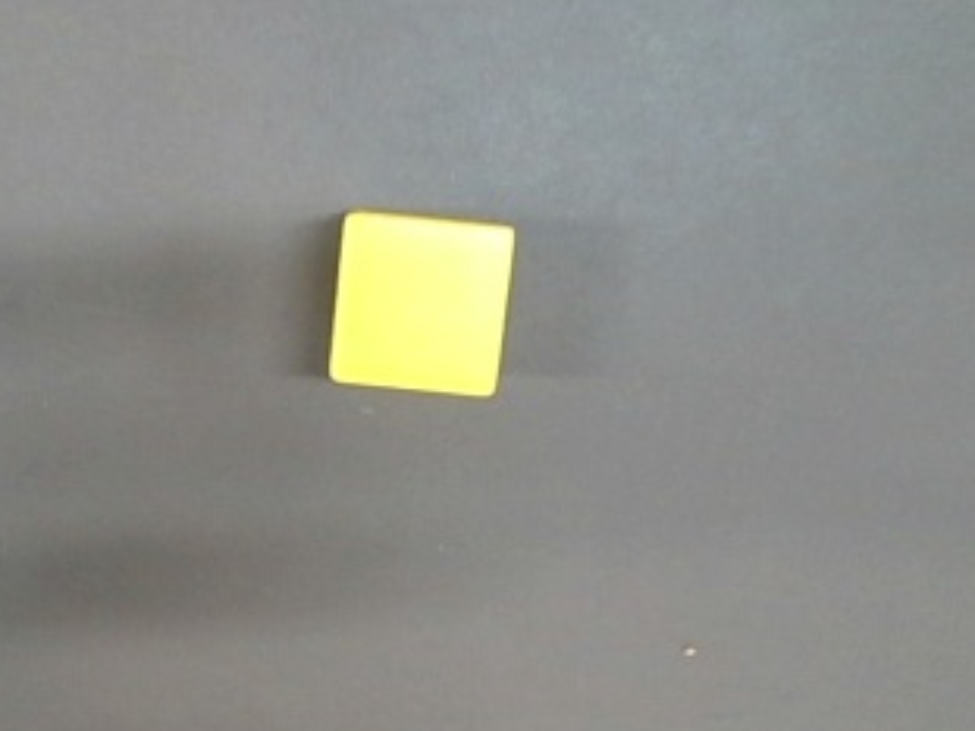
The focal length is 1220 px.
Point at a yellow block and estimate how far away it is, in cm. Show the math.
Position in the image: (418, 324)
Edge pixels: (414, 387), (430, 218)
Apparent size = sqrt((430 - 414)**2 + (387 - 218)**2) = 170 px
Real size ~ 4.9 cm
Distance = focal length * real size / apparent size = 1220 * 4.9 / 170 = 35.2 cm
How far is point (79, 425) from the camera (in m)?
0.41
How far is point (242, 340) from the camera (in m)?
0.40
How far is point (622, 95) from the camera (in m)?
0.38
